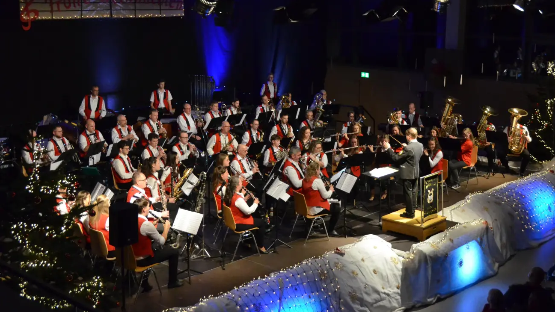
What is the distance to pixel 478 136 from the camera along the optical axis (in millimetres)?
12818

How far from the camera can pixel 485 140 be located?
12801 millimetres

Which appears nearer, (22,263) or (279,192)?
(22,263)

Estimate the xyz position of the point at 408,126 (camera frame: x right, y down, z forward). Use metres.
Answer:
(2.44, -0.54, 12.81)

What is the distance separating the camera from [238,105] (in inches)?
582

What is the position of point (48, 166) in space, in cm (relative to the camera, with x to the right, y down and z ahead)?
(-269, 12, 812)

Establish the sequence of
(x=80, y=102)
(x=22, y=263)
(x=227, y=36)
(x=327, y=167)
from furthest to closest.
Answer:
(x=227, y=36), (x=80, y=102), (x=327, y=167), (x=22, y=263)

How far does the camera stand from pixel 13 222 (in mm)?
6094

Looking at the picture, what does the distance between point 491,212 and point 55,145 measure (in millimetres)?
6773

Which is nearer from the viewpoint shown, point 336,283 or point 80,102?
point 336,283

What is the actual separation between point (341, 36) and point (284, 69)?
189 centimetres

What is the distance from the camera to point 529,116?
14.6 meters

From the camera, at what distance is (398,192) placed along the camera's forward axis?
12.2 meters

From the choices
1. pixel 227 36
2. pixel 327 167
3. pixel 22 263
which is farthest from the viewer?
pixel 227 36

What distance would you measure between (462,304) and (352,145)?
3755mm

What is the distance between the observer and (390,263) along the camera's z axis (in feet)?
25.6

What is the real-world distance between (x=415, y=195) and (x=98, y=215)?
188 inches

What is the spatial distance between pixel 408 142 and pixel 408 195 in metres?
1.12

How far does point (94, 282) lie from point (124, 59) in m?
10.2

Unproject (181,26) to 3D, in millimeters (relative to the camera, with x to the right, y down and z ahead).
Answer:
(-2314, -3125, 16684)

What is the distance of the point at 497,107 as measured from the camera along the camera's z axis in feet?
51.0

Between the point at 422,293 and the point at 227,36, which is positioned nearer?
the point at 422,293

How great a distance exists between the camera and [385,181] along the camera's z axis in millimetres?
11528
